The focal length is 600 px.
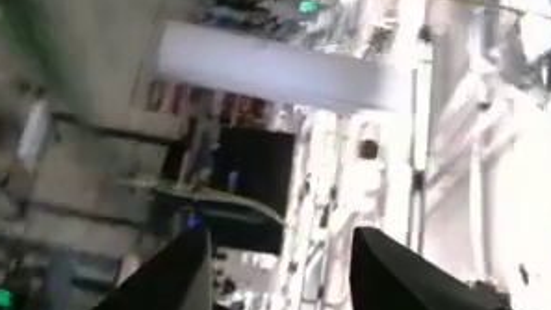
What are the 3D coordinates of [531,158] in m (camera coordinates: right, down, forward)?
(1.467, 0.022, 3.591)

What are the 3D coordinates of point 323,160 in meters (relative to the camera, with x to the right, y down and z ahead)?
(0.327, 0.040, 4.266)

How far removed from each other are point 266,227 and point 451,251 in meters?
1.56

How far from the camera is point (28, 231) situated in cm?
290.8

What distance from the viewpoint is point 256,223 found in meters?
2.86

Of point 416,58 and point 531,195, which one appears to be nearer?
point 531,195

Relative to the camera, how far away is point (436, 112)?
4290mm

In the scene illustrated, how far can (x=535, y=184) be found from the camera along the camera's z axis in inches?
137.62

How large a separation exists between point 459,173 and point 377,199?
0.57m

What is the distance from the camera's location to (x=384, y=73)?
4.40 meters

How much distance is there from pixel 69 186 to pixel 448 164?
8.211 feet

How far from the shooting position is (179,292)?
78 millimetres

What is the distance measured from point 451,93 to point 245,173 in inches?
78.43

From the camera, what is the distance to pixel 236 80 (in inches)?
172.37

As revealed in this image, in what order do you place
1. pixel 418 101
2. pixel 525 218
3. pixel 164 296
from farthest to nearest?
pixel 418 101 > pixel 525 218 > pixel 164 296

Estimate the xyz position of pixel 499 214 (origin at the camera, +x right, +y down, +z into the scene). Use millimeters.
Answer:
(1316, 352, 3665)

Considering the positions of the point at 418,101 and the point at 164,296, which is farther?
the point at 418,101

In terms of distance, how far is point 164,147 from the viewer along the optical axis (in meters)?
3.22

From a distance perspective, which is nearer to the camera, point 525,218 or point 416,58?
point 525,218

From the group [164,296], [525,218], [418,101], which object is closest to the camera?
[164,296]

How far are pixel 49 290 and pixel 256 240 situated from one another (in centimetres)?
98.7

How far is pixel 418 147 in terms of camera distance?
4.24 m

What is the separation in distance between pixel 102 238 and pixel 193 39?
1.88 metres
